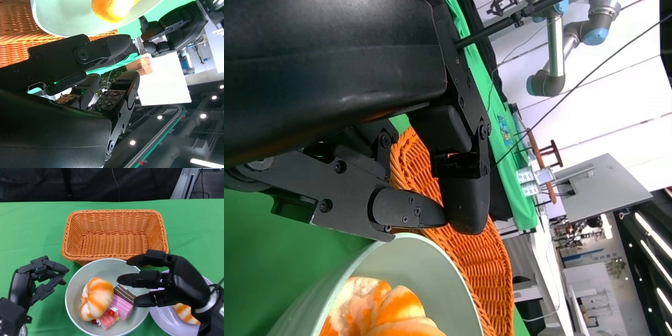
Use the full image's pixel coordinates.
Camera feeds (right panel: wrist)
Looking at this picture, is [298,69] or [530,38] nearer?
[298,69]

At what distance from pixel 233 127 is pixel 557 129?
2.158m

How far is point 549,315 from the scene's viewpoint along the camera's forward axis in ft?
3.597

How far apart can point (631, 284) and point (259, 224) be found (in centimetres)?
622.9

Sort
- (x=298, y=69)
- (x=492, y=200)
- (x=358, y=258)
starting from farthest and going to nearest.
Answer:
(x=492, y=200), (x=358, y=258), (x=298, y=69)

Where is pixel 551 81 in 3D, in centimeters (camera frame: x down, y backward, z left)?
(-44.7, -139.9, -50.7)

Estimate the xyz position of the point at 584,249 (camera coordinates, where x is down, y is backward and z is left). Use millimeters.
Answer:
(1495, -5026, -2447)

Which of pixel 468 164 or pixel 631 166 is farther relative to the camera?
pixel 631 166

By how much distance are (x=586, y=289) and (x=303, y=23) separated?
20.481 feet

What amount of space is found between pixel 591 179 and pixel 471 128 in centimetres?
147.5

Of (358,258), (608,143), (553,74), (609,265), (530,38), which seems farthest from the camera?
(609,265)

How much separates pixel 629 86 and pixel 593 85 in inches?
8.94

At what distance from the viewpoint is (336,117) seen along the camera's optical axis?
7.2cm

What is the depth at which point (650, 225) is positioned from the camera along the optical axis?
4.703 meters

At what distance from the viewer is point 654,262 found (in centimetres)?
477.0

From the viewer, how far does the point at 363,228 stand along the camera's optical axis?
11.3 cm

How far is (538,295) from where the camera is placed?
1169 millimetres

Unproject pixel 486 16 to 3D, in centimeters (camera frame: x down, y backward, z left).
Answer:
(-74.7, -133.4, -16.8)

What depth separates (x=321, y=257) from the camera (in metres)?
0.233

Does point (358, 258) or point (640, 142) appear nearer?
point (358, 258)

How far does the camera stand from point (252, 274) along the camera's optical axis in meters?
0.182

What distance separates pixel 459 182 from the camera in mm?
155

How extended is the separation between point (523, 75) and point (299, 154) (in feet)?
6.438
